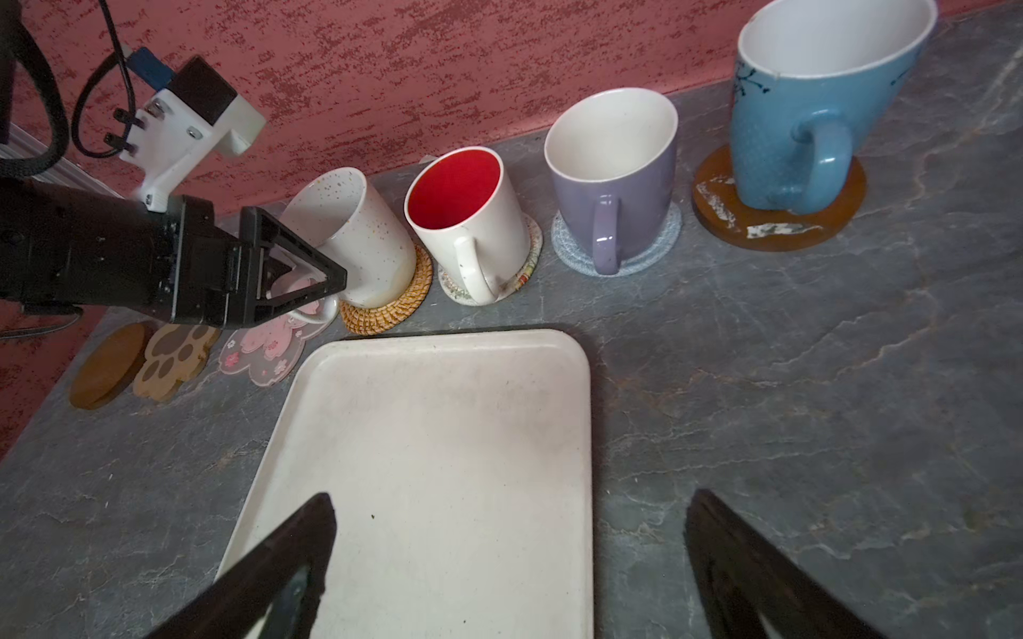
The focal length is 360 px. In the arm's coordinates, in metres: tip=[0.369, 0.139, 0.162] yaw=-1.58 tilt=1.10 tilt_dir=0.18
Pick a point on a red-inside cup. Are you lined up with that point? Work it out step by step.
Red-inside cup: at (456, 185)
Going straight down, the gripper lands at: (589, 546)
Offset right in the picture ~ -0.068 m
Offset up in the picture ~ 0.246 m
Picture right, in the arm's axes = (cos(yaw), sin(yaw)) = (cos(-1.58), sin(-1.58)) = (-0.009, -1.000)
Picture up, in the arm's axes = (-sin(yaw), cos(yaw)) = (1.000, -0.009)
Move = offset right * picture right + offset up * picture up = -0.068 * (-0.009, -1.000) + 0.246 * (1.000, -0.009) = (0.247, 0.066) m
New position = tip + move = (0.369, 0.139) + (0.247, 0.066) = (0.616, 0.205) m
Distance to move = sqrt(0.247**2 + 0.066**2) = 0.256 m
Lined up (within 0.02 m)? 0.256 >= 0.02, so no
